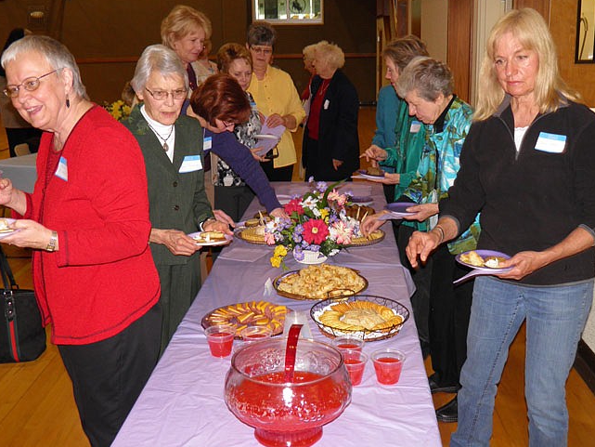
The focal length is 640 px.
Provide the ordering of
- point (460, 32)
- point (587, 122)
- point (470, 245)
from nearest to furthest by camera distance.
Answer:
point (587, 122), point (470, 245), point (460, 32)

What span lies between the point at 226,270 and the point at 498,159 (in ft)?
3.83

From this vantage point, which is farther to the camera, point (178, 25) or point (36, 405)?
point (178, 25)

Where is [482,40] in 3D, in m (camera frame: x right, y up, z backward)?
(1.56, 1.54, -5.35)

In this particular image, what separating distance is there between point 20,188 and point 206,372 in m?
3.75

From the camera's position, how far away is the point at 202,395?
1.63m

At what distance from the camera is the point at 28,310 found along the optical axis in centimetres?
258

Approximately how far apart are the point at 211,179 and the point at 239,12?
12.7 m

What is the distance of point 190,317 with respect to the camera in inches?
83.4

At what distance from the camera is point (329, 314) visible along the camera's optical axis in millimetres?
2011

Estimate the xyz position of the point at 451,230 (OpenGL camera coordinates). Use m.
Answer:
(0.53, -0.02, -2.18)

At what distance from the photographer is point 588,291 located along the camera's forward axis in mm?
1895

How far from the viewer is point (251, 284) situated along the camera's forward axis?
242cm

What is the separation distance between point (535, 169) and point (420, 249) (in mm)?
439

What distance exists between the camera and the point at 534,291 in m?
1.93

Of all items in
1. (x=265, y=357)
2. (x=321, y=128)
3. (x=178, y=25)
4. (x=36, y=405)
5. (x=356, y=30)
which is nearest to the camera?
(x=265, y=357)

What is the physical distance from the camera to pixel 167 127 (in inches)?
95.7

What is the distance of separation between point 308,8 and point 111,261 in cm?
1544

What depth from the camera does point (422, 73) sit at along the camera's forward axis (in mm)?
2691

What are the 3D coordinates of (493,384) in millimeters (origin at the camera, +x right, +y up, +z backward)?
(659, -540, -2139)

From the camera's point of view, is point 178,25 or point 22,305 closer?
point 22,305

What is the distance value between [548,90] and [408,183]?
1406 mm

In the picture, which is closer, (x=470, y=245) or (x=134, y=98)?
(x=470, y=245)
